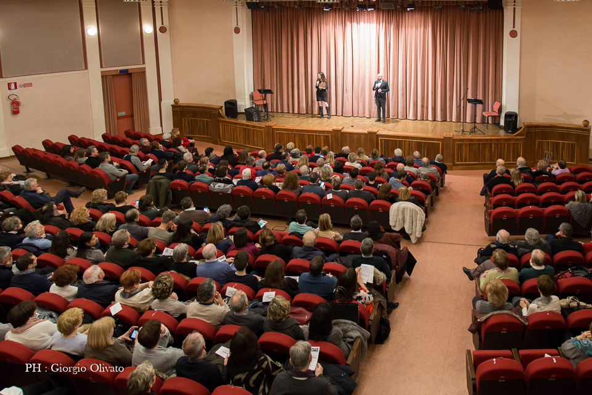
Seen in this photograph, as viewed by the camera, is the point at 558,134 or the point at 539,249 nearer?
the point at 539,249

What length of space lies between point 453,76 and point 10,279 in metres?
11.8

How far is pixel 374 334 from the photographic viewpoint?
17.7 feet

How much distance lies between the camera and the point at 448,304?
20.6 feet

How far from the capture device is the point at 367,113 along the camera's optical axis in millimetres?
15367

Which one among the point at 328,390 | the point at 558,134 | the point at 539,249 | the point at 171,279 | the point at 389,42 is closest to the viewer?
the point at 328,390

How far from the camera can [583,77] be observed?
11562mm

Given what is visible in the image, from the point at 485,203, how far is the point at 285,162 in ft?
12.3

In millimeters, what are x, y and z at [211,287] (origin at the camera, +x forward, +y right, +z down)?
(4664, -749, 798)

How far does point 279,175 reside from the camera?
927cm

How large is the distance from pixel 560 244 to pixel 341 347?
329cm

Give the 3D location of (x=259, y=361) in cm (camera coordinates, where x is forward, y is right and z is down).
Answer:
(385, -26, 120)

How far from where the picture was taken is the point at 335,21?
1492 cm

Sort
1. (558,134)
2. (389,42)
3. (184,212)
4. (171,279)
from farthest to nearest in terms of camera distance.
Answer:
(389,42), (558,134), (184,212), (171,279)

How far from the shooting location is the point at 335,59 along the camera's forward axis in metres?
15.3

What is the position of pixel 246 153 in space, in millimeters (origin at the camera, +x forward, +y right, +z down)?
(10383, -976, -855)

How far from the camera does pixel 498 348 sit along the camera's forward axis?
4.86 meters

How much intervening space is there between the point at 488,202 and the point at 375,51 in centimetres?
741

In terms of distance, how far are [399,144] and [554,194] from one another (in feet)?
15.0

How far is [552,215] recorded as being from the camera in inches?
292

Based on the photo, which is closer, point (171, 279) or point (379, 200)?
point (171, 279)

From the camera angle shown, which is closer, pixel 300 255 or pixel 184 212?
pixel 300 255

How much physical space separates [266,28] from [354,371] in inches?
493
